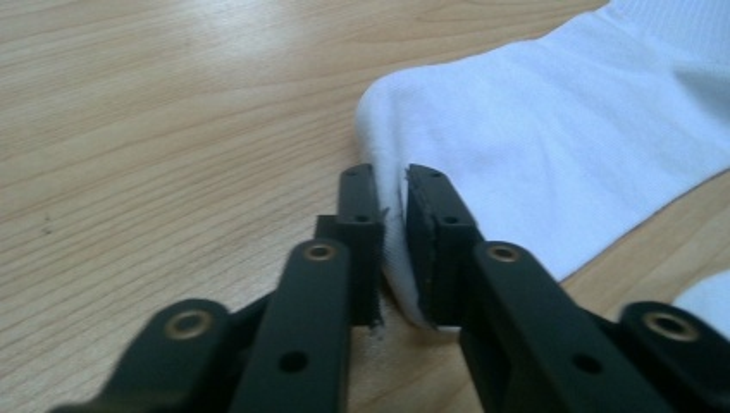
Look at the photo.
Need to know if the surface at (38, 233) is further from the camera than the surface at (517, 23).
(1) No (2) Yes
(1) No
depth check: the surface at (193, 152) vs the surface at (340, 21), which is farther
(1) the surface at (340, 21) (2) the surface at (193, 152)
(1) the surface at (340, 21)
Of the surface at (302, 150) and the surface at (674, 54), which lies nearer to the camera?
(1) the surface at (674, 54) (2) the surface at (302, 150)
(2) the surface at (302, 150)
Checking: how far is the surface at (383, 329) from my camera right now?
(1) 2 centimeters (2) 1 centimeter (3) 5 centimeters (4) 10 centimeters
(4) 10 centimeters
